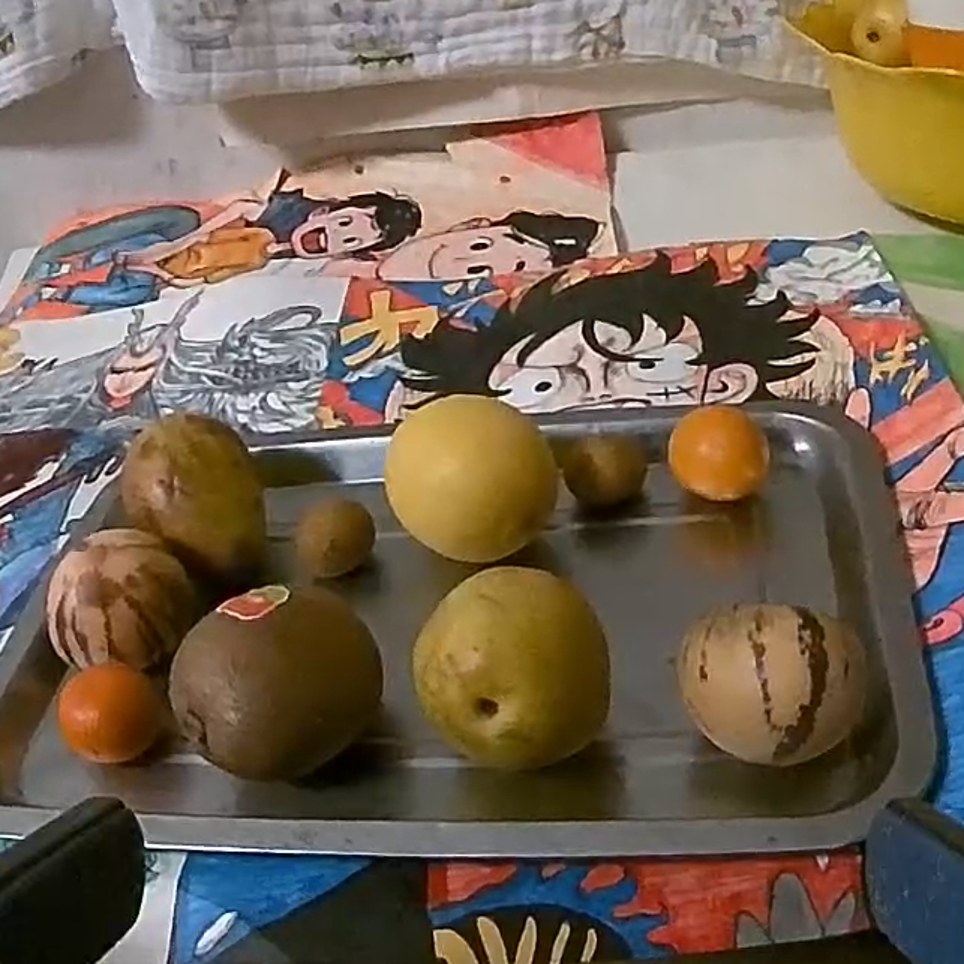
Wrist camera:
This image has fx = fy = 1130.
To slide the yellow apple away from the brown-green mango, which way should I push it, right or left, from the camera's view?
Answer: Right
If a sideways scanning beam hits the brown-green mango after the green pear, is it travelling toward the right or left?
Answer: Left
